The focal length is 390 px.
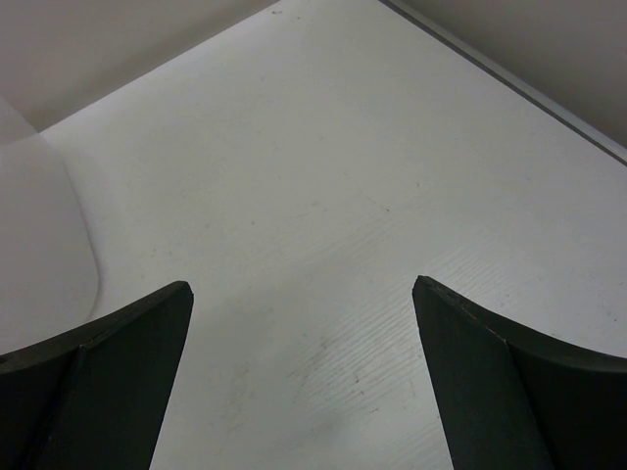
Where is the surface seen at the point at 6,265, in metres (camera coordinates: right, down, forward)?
(-0.206, 0.019, 0.255)

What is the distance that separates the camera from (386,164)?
36.6cm

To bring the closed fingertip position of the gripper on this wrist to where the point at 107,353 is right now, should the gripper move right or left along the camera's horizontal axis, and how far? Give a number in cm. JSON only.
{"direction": "left", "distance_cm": 4.3}

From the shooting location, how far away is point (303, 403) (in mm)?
276

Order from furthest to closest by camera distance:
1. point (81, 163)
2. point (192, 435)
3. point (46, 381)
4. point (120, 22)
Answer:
point (120, 22) > point (81, 163) > point (192, 435) > point (46, 381)

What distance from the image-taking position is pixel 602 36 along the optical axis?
1.057 feet

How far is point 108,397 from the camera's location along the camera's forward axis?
9.0 centimetres

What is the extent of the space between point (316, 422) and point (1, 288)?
9.16 inches

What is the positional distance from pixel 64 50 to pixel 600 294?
634mm

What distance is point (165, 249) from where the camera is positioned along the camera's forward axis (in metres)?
0.37

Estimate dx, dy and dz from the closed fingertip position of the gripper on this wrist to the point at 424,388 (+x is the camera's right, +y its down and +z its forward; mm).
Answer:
(80, 84, 115)

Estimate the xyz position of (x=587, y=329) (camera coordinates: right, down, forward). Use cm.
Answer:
(18.5, 6.2, 26.0)

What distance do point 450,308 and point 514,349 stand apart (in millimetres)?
31

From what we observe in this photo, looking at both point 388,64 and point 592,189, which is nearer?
point 592,189

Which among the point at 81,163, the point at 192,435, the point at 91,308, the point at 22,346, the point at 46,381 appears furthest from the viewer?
the point at 81,163

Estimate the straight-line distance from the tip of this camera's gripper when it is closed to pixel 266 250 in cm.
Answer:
20.1

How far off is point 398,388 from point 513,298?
107mm

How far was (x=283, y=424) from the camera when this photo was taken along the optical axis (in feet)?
0.89

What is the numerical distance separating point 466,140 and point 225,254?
0.810 feet

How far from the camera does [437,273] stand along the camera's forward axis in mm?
303

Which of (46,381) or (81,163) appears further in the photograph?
(81,163)

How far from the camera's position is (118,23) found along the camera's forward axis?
49.8cm

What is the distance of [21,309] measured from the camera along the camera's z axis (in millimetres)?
281

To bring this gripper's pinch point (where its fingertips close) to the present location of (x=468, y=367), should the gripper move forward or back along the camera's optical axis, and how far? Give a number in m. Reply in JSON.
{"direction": "back", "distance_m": 0.053}

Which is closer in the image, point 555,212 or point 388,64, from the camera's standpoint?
point 555,212

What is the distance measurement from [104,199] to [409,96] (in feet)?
1.14

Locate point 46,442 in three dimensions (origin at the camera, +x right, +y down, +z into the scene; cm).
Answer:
(-4.9, 3.7, 7.0)
